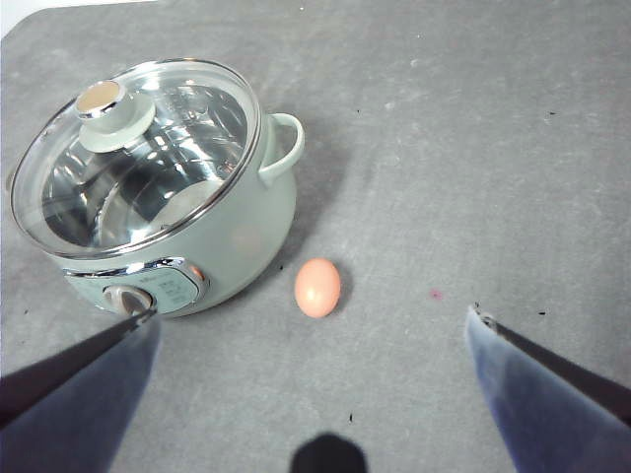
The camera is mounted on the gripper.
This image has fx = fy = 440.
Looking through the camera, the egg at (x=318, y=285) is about 40.2cm away.
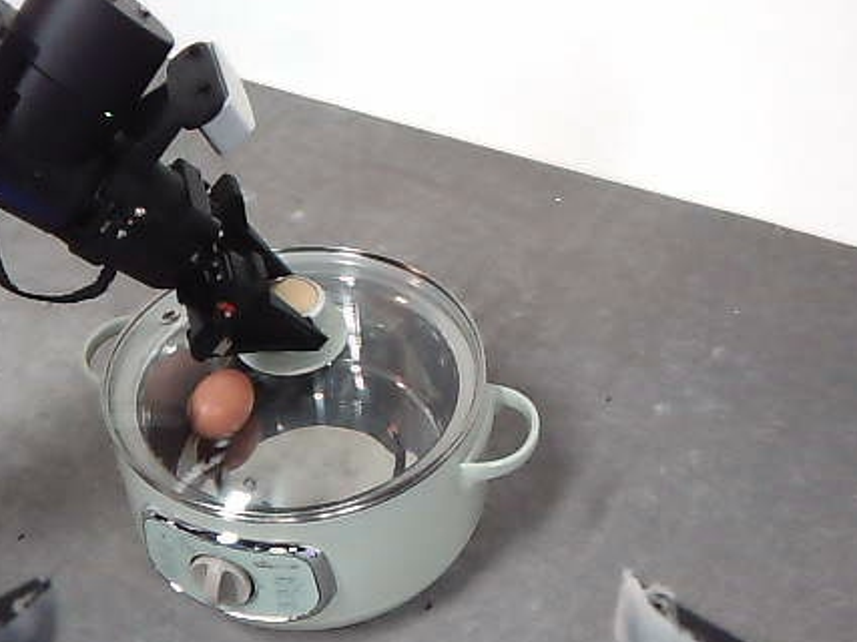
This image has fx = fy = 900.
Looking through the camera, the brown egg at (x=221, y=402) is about 61.9cm away.
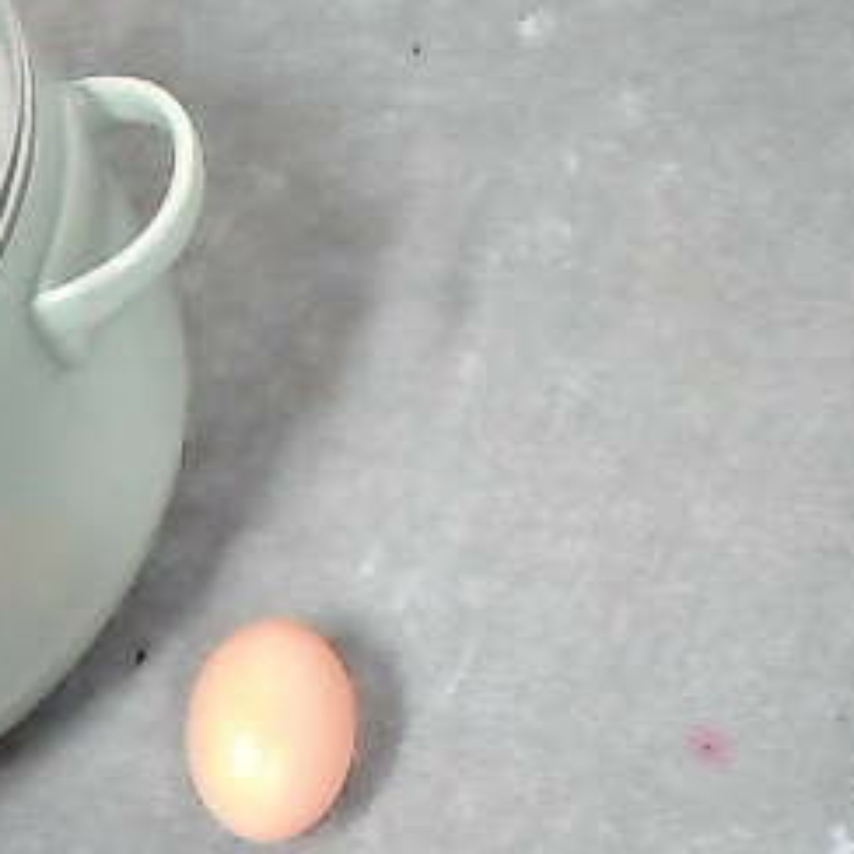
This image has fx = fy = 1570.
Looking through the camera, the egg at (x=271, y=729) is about 38.4cm away.
